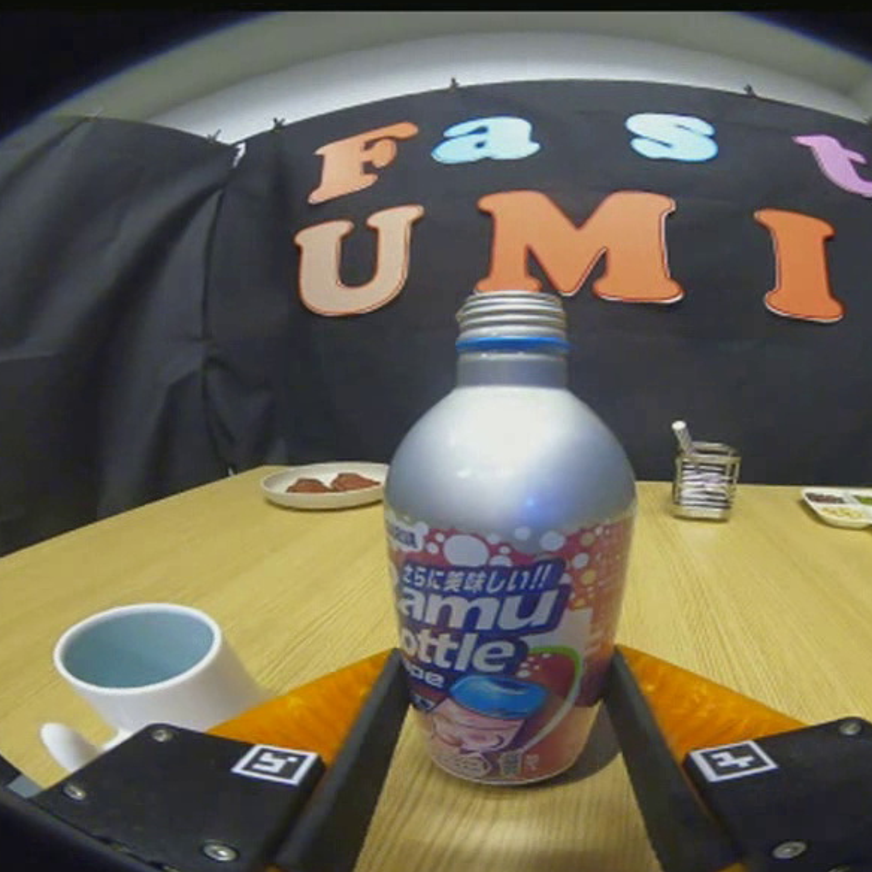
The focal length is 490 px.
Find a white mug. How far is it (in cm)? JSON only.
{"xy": [144, 657], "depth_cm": 17.1}
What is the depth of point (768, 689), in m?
0.243
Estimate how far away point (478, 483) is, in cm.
10.2
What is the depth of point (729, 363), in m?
0.740
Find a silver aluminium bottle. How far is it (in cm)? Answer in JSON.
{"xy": [509, 474], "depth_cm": 10.2}
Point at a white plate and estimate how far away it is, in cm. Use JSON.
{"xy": [303, 500], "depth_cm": 61.3}
